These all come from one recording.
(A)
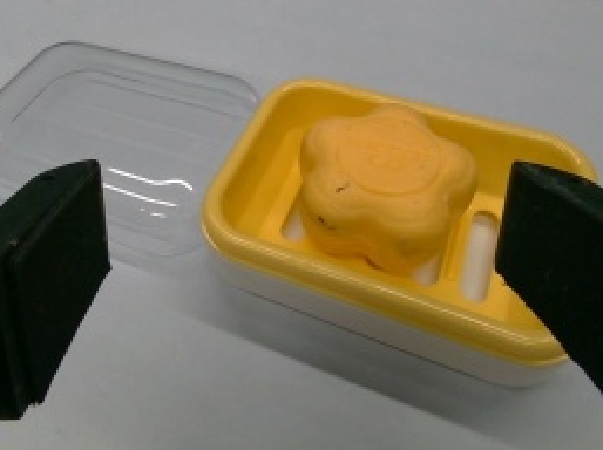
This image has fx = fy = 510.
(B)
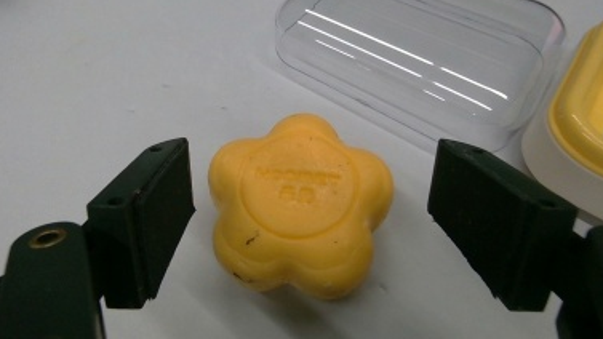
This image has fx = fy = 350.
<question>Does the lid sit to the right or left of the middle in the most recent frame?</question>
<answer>Right</answer>
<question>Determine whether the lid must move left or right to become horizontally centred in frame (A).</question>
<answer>Right</answer>
